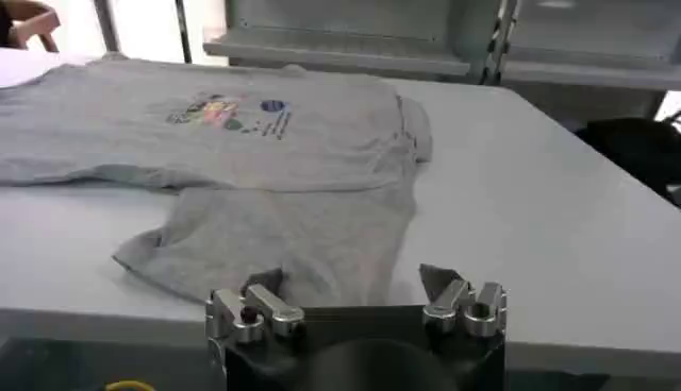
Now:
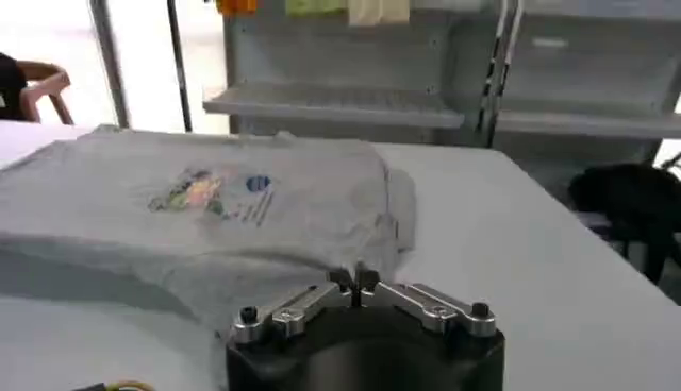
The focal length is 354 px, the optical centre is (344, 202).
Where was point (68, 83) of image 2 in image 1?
[58, 23]
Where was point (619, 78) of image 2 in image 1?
[630, 29]
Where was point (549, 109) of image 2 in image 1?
[556, 60]
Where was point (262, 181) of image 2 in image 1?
[277, 104]
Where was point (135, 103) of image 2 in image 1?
[129, 49]
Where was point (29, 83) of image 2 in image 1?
[14, 22]
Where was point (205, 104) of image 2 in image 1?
[206, 46]
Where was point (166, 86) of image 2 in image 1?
[162, 27]
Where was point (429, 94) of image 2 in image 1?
[434, 42]
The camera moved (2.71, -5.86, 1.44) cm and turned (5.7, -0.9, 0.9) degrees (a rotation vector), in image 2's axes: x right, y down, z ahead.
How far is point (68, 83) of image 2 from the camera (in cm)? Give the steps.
Match in image 1: (58, 23)
Lens distortion: small
Without the rotation = (58, 23) rotated by (-5.7, 0.9, -0.9) degrees = (77, 71)
Disparity in y = 71 - 83 = -12 px
Pixels from centre = 71 - 202 = -131 px
Depth = (focal length × move down - pixels from centre × move ahead) / disparity = (354 × (-5.86) - (-131) × 1.44) / (-12) = (-2074.44 - (-188.64)) / (-12) = -1885.8 / (-12) = 157.2 cm
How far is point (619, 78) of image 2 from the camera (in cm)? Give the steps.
Match in image 1: (630, 29)
Lens distortion: small
Without the rotation = (630, 29) rotated by (-5.7, 0.9, -0.9) degrees = (624, 65)
Disparity in y = 65 - 78 = -13 px
Pixels from centre = 65 - 202 = -137 px
Depth = (focal length × move down - pixels from centre × move ahead) / disparity = (354 × (-5.86) - (-137) × 1.44) / (-13) = (-2074.44 - (-197.28)) / (-13) = -1877.16 / (-13) = 144.4 cm
